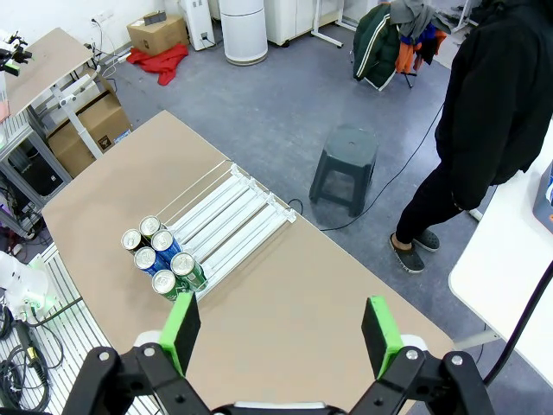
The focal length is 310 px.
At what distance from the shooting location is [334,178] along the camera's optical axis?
1.914m

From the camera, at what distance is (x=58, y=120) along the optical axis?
1859 mm

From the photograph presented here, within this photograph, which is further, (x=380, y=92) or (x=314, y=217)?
(x=380, y=92)

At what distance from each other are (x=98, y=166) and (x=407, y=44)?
2082 mm

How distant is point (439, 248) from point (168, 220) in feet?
5.194

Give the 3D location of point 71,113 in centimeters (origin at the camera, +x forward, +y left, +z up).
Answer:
(154.7, 125.8, 61.7)

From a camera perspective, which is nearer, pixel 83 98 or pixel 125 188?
pixel 125 188

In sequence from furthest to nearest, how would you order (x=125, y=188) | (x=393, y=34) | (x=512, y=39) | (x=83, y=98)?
(x=83, y=98) → (x=393, y=34) → (x=125, y=188) → (x=512, y=39)

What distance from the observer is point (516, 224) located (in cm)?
78.5

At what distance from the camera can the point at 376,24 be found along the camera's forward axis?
1811 mm

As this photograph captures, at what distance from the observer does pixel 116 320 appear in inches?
27.41

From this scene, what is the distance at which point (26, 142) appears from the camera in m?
1.826

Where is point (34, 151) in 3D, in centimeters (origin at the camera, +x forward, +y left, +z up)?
(189.8, 192.2, 49.6)

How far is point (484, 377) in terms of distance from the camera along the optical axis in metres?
1.281

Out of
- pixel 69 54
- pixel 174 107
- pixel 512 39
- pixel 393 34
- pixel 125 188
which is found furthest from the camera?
pixel 174 107

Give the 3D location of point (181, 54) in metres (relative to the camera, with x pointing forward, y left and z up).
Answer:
(2.666, 0.919, 1.554)

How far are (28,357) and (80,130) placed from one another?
1476mm

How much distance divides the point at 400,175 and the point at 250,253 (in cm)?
154.5

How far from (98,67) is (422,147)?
8.773 ft

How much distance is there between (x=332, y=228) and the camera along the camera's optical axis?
1.797 metres

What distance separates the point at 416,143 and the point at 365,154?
85.7 centimetres

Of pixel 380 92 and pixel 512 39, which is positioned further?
pixel 380 92

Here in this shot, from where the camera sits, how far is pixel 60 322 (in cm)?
81.3
